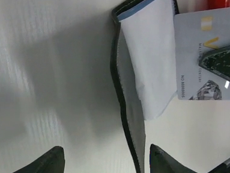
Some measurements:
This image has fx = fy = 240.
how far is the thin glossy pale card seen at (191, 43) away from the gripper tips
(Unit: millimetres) 136 millimetres
